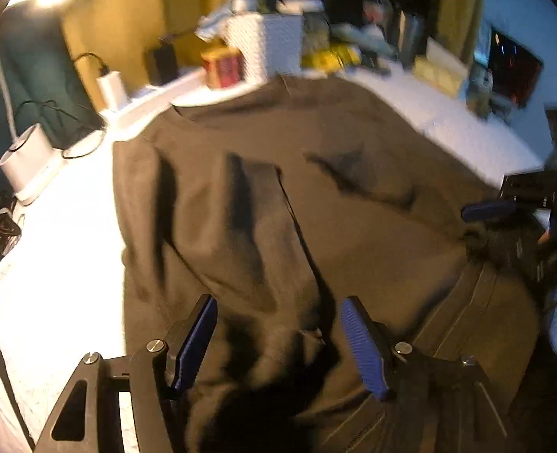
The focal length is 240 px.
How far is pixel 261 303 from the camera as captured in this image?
13.6 centimetres

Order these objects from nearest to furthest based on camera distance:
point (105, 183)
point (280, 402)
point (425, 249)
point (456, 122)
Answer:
point (280, 402) → point (425, 249) → point (105, 183) → point (456, 122)

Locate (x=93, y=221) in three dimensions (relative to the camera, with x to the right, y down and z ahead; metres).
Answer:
(-0.174, -0.007, 0.174)

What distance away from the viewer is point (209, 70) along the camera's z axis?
29.3cm

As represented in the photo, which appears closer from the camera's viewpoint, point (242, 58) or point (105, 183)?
point (105, 183)

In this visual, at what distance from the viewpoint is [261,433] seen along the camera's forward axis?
93 mm

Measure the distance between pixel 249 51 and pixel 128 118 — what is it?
199mm

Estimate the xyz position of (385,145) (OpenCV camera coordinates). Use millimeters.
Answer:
(116, -89, 230)

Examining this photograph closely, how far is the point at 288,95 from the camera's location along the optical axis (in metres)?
0.283

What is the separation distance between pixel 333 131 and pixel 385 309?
0.188 m

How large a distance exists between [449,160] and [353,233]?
0.178 m

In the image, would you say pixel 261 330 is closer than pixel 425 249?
Yes

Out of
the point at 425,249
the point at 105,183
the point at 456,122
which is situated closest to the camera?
the point at 425,249

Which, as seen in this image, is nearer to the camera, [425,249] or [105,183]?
[425,249]

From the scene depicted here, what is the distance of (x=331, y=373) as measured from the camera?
0.374ft

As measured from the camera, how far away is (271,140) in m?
0.228

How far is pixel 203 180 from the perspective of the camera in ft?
0.633

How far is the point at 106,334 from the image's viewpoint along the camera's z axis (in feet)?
0.392

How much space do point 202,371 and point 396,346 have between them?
0.334ft

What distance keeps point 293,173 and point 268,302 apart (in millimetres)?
114

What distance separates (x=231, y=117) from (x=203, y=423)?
285mm

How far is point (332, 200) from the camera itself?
0.613 feet

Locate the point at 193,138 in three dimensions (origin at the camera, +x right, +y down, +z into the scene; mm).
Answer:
(-90, -94, 230)
